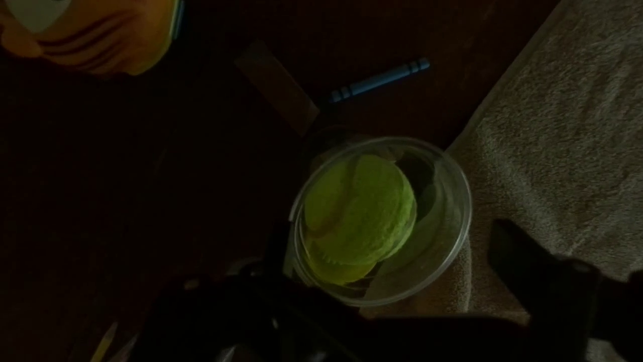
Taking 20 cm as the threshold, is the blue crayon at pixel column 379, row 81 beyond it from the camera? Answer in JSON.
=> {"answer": true}
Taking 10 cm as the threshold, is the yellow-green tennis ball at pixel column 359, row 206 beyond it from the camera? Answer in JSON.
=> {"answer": true}
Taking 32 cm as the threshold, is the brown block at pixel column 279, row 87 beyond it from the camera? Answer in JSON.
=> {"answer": false}
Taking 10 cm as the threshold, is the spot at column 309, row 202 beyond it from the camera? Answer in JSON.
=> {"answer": true}
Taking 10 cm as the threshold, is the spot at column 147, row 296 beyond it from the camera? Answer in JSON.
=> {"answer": true}
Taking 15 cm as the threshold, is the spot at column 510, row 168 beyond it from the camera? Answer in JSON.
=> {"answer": true}
